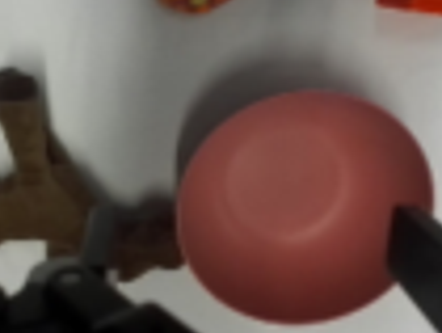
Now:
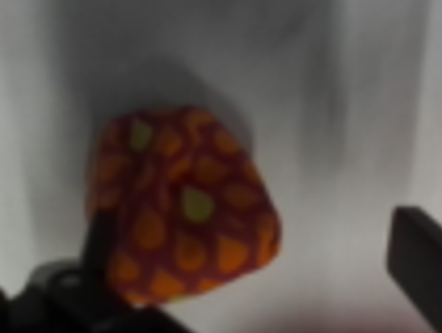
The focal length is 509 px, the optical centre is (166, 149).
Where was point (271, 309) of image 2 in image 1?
[247, 64]
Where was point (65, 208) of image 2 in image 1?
out of view
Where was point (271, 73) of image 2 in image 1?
out of view
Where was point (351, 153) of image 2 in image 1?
out of view
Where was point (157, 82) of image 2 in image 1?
out of view
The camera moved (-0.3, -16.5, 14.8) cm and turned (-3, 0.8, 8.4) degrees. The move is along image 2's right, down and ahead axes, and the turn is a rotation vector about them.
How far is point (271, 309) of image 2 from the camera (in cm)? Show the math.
Same point in image 1: (247, 64)
Lens distortion: small
With the camera's turn undone = (247, 64) rotated by (3, -0.8, -8.4) degrees = (225, 26)
Shift in y = 26 - 309 = -283 px
Pixels from centre = 26 - 149 = -123 px
Depth = (focal length × move down - pixels from centre × move ahead) / shift = (509 × (-16.5) - (-123) × 14.8) / (-283) = (-8398.5 - (-1820.4)) / (-283) = -6578.1 / (-283) = 23.2 cm
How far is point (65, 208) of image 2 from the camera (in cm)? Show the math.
Same point in image 1: out of view, so can't triangulate
Estimated depth ≈ 21.0 cm
